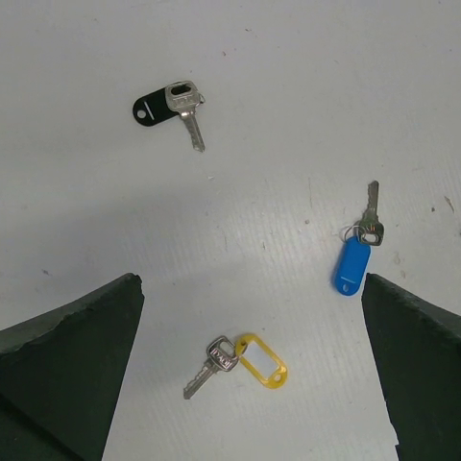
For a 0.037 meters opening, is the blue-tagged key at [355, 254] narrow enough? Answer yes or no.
Yes
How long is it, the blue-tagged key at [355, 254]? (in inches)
1.7 inches
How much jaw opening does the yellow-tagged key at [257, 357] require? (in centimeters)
2.2 centimeters
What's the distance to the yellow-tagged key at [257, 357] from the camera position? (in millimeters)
285 millimeters
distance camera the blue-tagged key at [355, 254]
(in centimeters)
29.7 centimeters
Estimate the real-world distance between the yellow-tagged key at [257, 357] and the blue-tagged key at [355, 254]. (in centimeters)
11.0 centimeters
